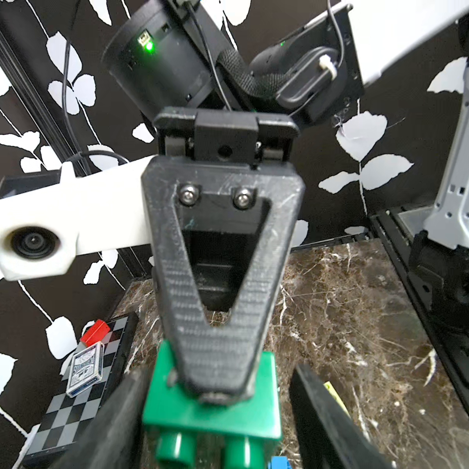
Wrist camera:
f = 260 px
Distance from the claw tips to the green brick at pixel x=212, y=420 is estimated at 3.6 cm.
